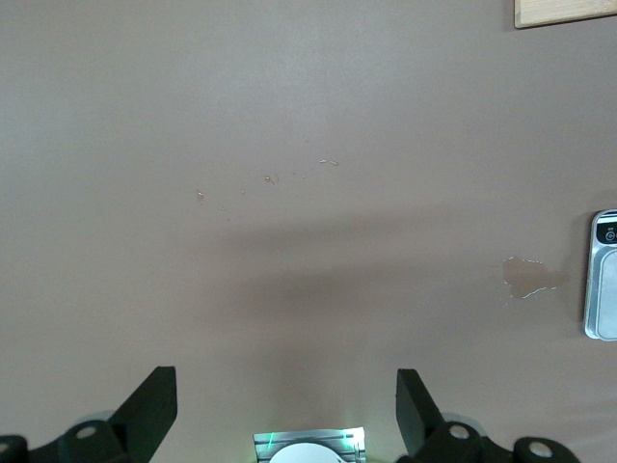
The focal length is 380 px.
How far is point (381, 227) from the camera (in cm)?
55.5
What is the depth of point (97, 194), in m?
0.551
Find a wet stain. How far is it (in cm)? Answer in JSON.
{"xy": [528, 276], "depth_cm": 56.9}
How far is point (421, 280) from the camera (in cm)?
57.5
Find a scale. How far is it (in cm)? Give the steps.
Position in the image: (603, 280)
Edge pixels: (600, 212), (600, 340)
Apparent size = 340 - 212 = 128 px
Physical size ≈ 19.6 cm
Depth = focal length * physical size / apparent size = 380 * 19.6 / 128 = 58.2 cm
